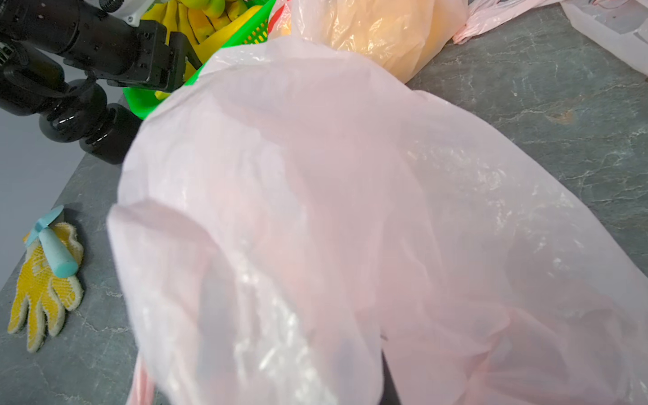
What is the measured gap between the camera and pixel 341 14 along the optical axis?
0.854 ft

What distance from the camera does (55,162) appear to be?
623 millimetres

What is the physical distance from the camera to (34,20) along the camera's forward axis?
0.828 ft

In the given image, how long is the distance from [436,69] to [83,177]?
0.641 meters

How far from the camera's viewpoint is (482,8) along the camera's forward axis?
0.316m

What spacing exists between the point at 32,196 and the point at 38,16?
1.558ft

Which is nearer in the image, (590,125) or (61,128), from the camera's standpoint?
(590,125)

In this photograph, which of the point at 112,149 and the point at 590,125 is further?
the point at 112,149

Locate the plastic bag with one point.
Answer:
(343, 222)

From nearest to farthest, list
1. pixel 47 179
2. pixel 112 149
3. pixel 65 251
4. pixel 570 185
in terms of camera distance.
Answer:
pixel 570 185 < pixel 65 251 < pixel 112 149 < pixel 47 179

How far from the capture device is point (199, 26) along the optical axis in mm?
492

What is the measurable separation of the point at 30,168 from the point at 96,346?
38.1cm

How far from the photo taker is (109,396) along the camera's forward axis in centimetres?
37.1

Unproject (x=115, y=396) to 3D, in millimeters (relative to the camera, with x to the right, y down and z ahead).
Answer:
(-221, 193, 367)

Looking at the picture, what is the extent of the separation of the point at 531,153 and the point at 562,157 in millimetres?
23

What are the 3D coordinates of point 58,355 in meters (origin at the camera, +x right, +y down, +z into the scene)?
(-0.334, 0.179, 0.439)

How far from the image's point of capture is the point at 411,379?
151 mm

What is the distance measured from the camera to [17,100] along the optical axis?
0.447 meters
